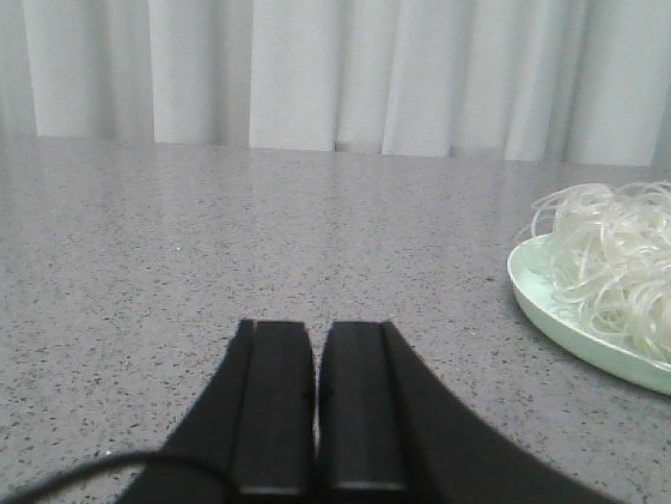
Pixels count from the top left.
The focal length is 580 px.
distance from camera to the surface at (388, 332) - 112 millimetres.
camera depth of the surface at (110, 421) - 243 millimetres.
the surface at (316, 34) camera distance - 661 millimetres.
